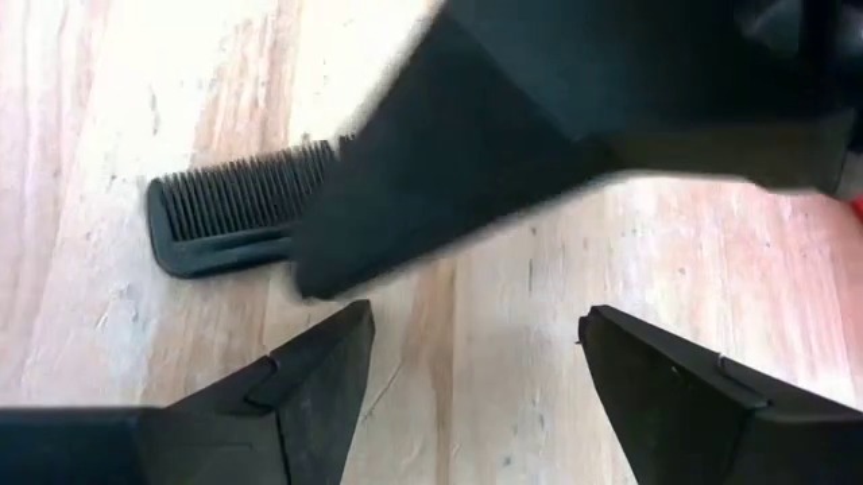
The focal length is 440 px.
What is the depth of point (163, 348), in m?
0.10
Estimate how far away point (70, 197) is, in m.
0.10
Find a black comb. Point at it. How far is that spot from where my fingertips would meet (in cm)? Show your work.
Where the fingertips would meet: at (475, 319), depth: about 10.9 cm
Black comb: at (229, 205), depth: about 10.3 cm
Ahead = object depth - fingertip depth = 10.3 - 10.9 = -0.6 cm
Right of the fingertips: about -5.9 cm
Down from the fingertips: about -2.8 cm
Distance = sqrt(ahead^2 + right^2 + down^2) = sqrt((-0.6)^2 + (-5.9)^2 + (-2.8)^2) = 6.6 cm
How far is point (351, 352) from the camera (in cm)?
8.7
